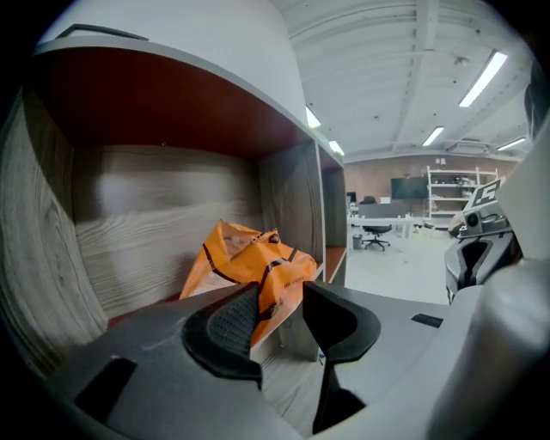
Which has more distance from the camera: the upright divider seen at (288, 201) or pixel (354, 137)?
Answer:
Pixel (354, 137), it's more distant.
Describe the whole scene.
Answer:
A dark two-fingered gripper reaches toward a crumpled orange bag with black stripes in a wood-grain shelf compartment. To the right is a bright room with desks, an office chair, a dark screen and a white shelving rack. Part of a piece of grey and white equipment is visible at the right edge.
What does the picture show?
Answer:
A robot gripper is at an open wooden shelf compartment holding an orange bag with black stripes.
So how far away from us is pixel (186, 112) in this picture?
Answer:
Roughly 8.4 centimeters from the viewpoint.
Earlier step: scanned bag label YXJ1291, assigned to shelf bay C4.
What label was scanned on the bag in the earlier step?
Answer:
YXJ1291
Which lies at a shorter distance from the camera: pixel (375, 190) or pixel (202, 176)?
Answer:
Pixel (202, 176) is closer to the camera.
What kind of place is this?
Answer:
It looks like a bright office or lab space with a wood-grain shelving unit in front.
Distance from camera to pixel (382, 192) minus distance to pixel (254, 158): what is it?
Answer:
Around 351.1 centimeters deeper.
